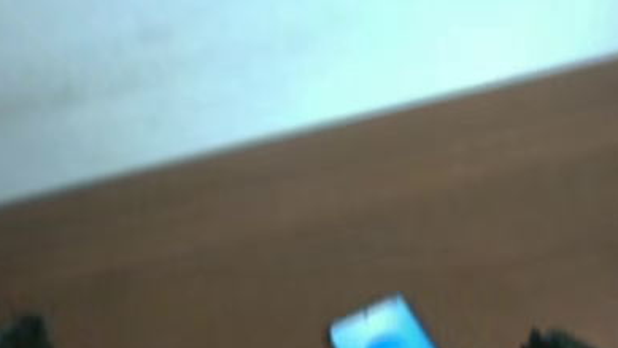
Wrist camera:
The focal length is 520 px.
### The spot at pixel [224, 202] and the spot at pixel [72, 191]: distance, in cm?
20.4 cm

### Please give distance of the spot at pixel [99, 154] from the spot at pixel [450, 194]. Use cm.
41.5 cm

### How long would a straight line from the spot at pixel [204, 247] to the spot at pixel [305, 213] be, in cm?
11.4 cm

